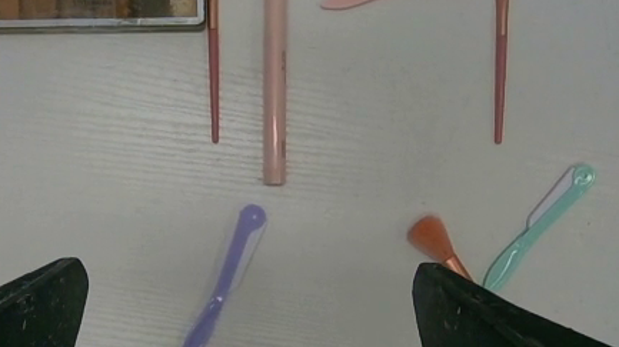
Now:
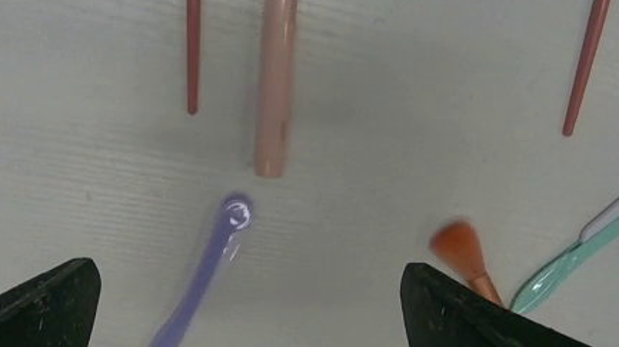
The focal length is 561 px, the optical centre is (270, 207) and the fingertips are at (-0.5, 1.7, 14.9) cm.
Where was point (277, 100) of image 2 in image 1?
[277, 128]
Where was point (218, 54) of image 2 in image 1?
[232, 99]
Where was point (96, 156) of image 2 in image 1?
[144, 179]
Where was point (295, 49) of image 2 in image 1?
[287, 91]
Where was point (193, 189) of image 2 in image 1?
[218, 200]
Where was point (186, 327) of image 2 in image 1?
[216, 318]
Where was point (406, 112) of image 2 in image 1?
[374, 133]
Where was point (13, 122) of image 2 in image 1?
[84, 156]
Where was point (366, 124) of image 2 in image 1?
[345, 144]
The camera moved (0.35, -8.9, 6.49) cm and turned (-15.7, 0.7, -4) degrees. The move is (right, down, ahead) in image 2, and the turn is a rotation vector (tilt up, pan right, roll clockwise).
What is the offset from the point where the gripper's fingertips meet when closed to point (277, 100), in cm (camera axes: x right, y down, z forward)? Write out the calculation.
In image 1: (277, 128)
Lens distortion: small
Without the rotation = (277, 128) rotated by (15.7, -0.7, 4) degrees = (282, -39)
Disparity in y = -39 - 100 = -139 px
Pixels from centre = -39 - 207 = -246 px
Depth = (focal length · move down - pixels from centre · move ahead) / disparity = (561 · (-8.9) - (-246) · 6.49) / (-139) = (-4992.9 - (-1596.54)) / (-139) = -3396.36 / (-139) = 24.4 cm
Right of the camera = (x - centre x) · depth / focal length = (277 - 270) · 24.4 / 561 = 0.3 cm
Down from the camera = (y - centre y) · depth / focal length = (100 - 207) · 24.4 / 561 = -4.7 cm
Offset = (right, down, depth) - fingertips = (0.3, -4.7, 24.4) - (-0.5, 1.7, 14.9) = (0.8, -6.4, 9.5) cm
Is that point where the fingertips would close? no
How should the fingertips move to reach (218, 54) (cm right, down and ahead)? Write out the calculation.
In image 1: (232, 99)
Lens distortion: small
Without the rotation = (232, 99) rotated by (15.7, -0.7, 4) degrees = (235, -77)
Disparity in y = -77 - 54 = -131 px
Pixels from centre = -77 - 207 = -284 px
Depth = (focal length · move down - pixels from centre · move ahead) / disparity = (561 · (-8.9) - (-284) · 6.49) / (-131) = (-4992.9 - (-1843.16)) / (-131) = -3149.74 / (-131) = 24.0 cm
Right of the camera = (x - centre x) · depth / focal length = (218 - 270) · 24.0 / 561 = -2.2 cm
Down from the camera = (y - centre y) · depth / focal length = (54 - 207) · 24.0 / 561 = -6.5 cm
Offset = (right, down, depth) - fingertips = (-2.2, -6.5, 24.0) - (-0.5, 1.7, 14.9) = (-1.7, -8.2, 9.1) cm
Is that point where the fingertips would close? no
